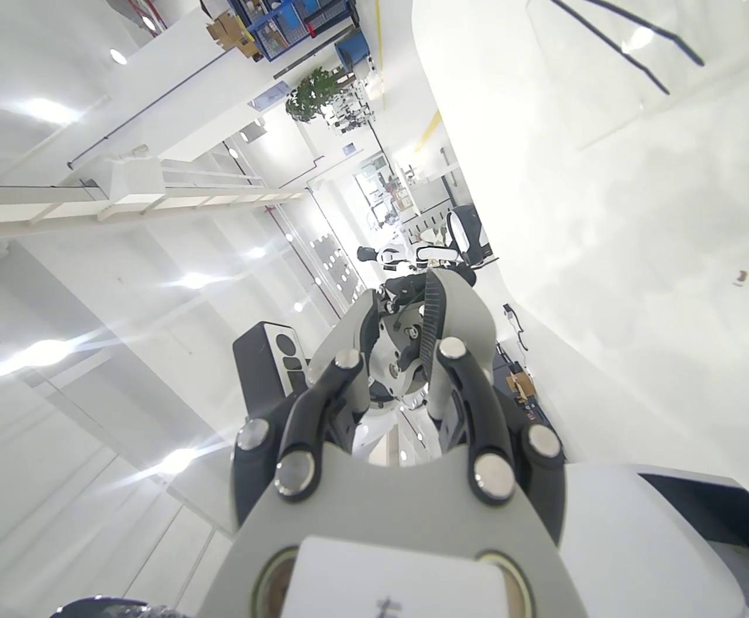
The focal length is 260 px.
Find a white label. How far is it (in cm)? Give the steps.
Pixel: (339, 578)
Opposite edges: (292, 577), (502, 577)
Span in pixels = 502 - 292 = 210 px
Actual span ≈ 3.6 cm
Depth = focal length · actual span / span in pixels = 260 · 3.6 / 210 = 4.5 cm
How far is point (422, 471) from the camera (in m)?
0.06
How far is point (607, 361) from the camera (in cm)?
32.6
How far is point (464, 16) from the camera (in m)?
0.30
